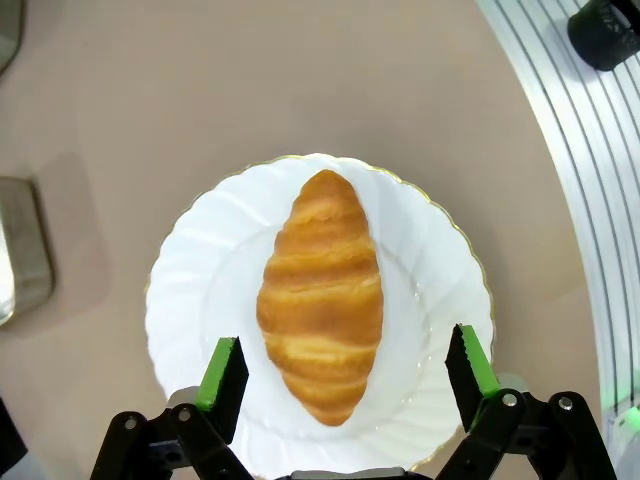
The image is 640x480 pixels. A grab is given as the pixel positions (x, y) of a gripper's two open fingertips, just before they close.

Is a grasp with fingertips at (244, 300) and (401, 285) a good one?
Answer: Yes

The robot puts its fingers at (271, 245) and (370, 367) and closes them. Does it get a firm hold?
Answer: No

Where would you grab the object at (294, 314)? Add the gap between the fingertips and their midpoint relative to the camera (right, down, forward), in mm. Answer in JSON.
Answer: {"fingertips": [[245, 304], [401, 308]], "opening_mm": 89, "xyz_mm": [1, 34, 200]}

